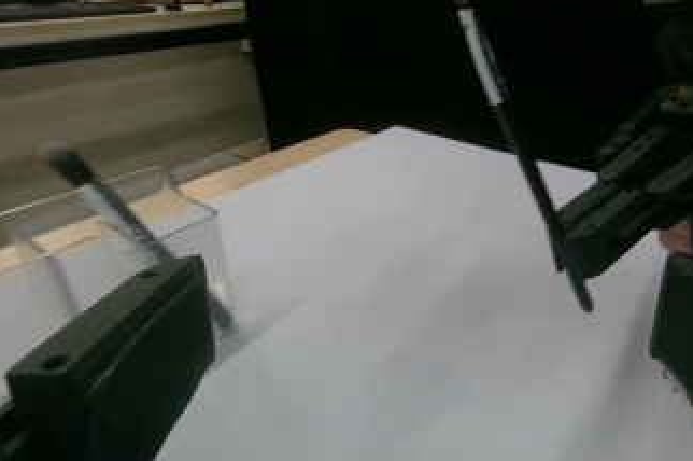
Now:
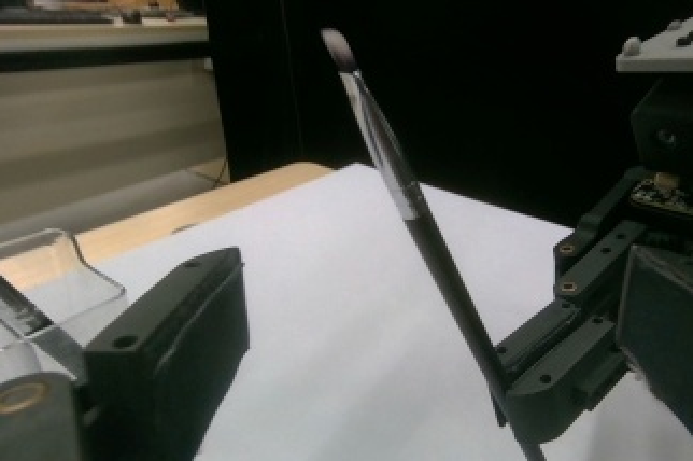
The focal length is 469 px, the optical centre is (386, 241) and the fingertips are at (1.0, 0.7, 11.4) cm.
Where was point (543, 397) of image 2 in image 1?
[589, 242]
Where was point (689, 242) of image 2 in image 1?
out of view
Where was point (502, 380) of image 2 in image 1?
[559, 232]
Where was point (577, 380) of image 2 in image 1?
[614, 230]
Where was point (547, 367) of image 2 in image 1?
[592, 220]
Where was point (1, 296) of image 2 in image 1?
[122, 217]
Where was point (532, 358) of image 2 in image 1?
[580, 218]
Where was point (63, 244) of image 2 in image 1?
[163, 178]
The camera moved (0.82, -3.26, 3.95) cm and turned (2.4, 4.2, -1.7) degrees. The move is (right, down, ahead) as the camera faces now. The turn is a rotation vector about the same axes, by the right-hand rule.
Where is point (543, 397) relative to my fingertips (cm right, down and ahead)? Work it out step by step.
Same point in image 1: (589, 242)
Lens distortion: small
With the camera's turn undone = (589, 242) rotated by (-2.4, -4.2, 1.7) degrees = (549, 267)
Parallax in y = 267 - 397 = -130 px
Pixels from centre = 267 - 241 = 26 px
Depth = (focal length * move down - pixels from centre * move ahead) / parallax = (469 * (-3.26) - 26 * 3.95) / (-130) = (-1528.94 - 102.7) / (-130) = -1631.64 / (-130) = 12.6 cm
Right of the camera = (x - centre x) * depth / focal length = (543 - 386) * 12.6 / 469 = 4.2 cm
Down from the camera = (y - centre y) * depth / focal length = (397 - 241) * 12.6 / 469 = 4.2 cm
From the fingertips = (right, down, depth) - fingertips = (4.2, 4.2, 12.6) - (1.0, 0.7, 11.4) = (3.2, 3.5, 1.2) cm
Between the fingers? no
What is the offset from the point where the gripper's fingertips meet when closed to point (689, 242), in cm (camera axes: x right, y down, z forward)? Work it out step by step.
Same point in image 1: out of view, so can't triangulate
Depth ≈ 16.7 cm
Right of the camera = (x - centre x) * depth / focal length = (689 - 386) * 16.7 / 469 = 10.8 cm
Down from the camera = (y - centre y) * depth / focal length = (242 - 241) * 16.7 / 469 = 0.0 cm
From the fingertips = (right, down, depth) - fingertips = (10.8, 0.0, 16.7) - (1.0, 0.7, 11.4) = (9.8, -0.7, 5.3) cm
Between the fingers? no
